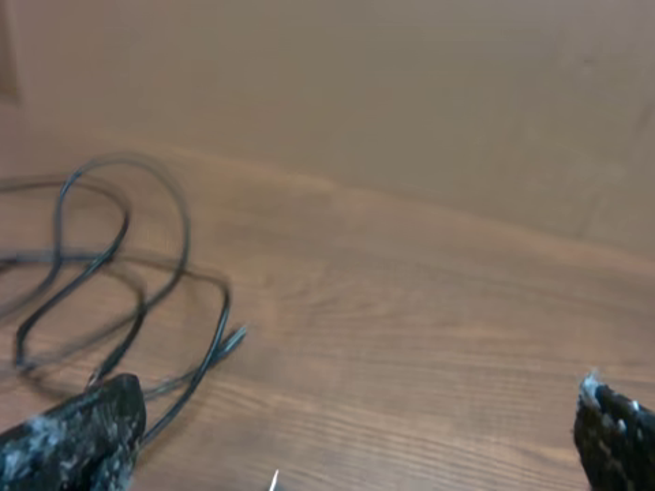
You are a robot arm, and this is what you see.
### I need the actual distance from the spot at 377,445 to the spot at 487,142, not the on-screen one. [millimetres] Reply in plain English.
The estimated distance from the spot at 487,142 to the spot at 377,445 is 432 millimetres.

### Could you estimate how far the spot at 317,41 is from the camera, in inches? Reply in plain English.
The range from the camera to the spot at 317,41 is 21.6 inches.

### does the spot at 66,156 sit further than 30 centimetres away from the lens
Yes

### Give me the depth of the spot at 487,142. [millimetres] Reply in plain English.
The distance from the camera to the spot at 487,142 is 576 millimetres.

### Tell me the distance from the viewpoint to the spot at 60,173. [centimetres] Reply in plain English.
The depth of the spot at 60,173 is 51.7 centimetres.

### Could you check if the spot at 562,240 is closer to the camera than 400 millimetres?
No

